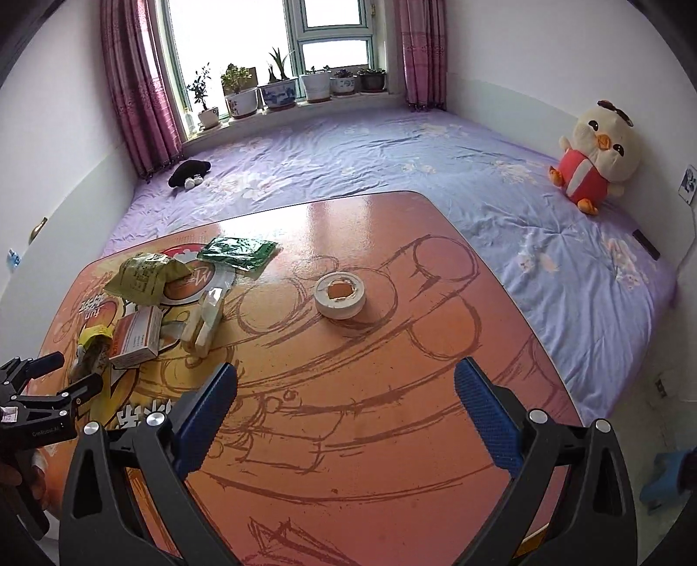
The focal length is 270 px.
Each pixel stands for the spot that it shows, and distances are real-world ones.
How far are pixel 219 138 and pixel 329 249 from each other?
63.36 inches

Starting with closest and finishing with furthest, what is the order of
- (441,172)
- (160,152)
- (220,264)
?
1. (220,264)
2. (441,172)
3. (160,152)

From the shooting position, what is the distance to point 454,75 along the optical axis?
130.2 centimetres

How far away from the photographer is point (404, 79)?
1.44 meters

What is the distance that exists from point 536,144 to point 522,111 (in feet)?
0.67

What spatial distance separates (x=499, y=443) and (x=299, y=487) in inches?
4.23

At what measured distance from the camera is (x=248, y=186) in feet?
3.21

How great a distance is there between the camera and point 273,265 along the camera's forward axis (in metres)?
0.25

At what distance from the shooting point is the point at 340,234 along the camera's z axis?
0.907 feet

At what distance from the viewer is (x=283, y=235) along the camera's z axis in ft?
0.93

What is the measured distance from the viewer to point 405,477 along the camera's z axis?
116mm

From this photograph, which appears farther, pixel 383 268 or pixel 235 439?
pixel 383 268

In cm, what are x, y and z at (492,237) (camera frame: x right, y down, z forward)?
(39.8, -13.5, 65.5)

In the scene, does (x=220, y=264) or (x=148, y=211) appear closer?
(x=220, y=264)

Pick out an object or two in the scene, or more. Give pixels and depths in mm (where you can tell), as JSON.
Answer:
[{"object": "table", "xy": [370, 392], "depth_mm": 156}, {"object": "chick plush toy", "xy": [597, 152]}, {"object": "purple floral bedspread", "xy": [479, 174], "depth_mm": 910}, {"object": "tape roll", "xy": [340, 295], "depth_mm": 201}, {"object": "yellow bag", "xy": [89, 348]}]

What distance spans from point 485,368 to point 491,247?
57.4 centimetres

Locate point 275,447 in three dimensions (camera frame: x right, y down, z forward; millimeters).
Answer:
(-42, 94, 132)

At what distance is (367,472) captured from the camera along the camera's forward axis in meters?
0.12
